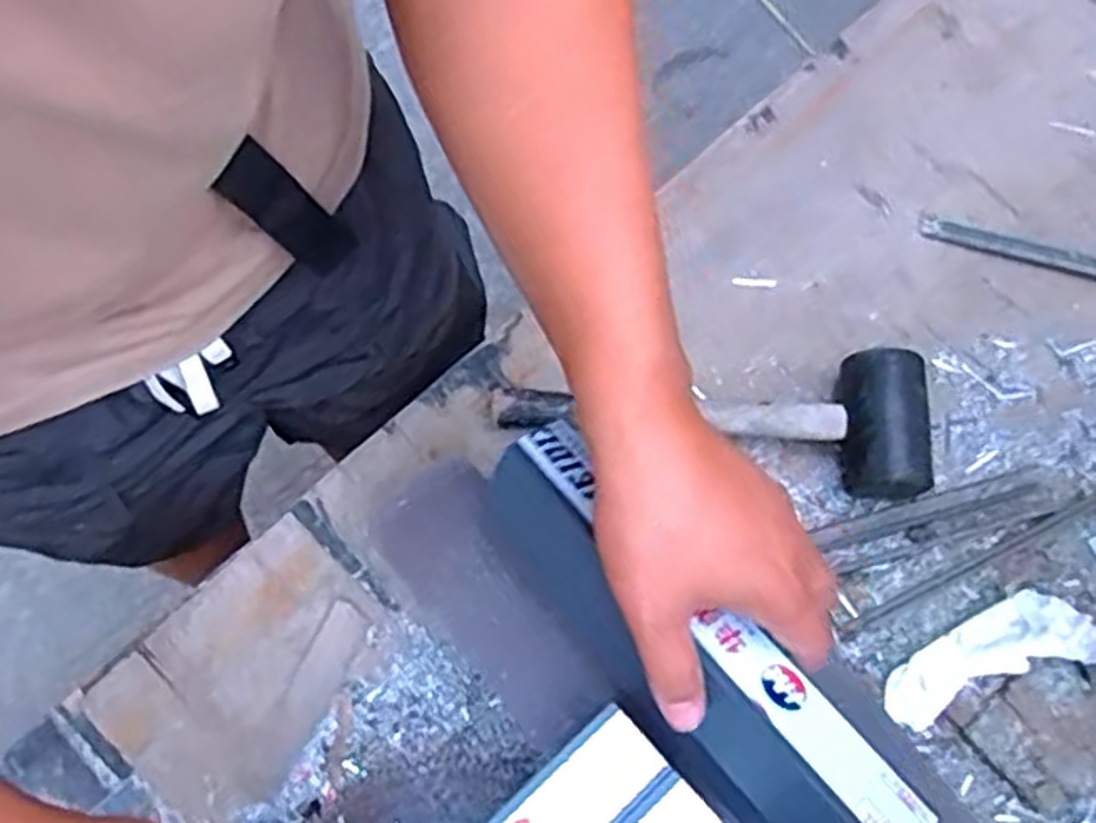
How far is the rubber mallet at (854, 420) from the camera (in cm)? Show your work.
Opposite edges: (496, 423), (931, 423)
Physical size: about 31.0 cm
Size in the image = 931 - 496 = 435 px
Focal length: about 930 px
Distance from the camera = focal length * physical size / size in the image = 930 * 31.0 / 435 = 66.3 cm
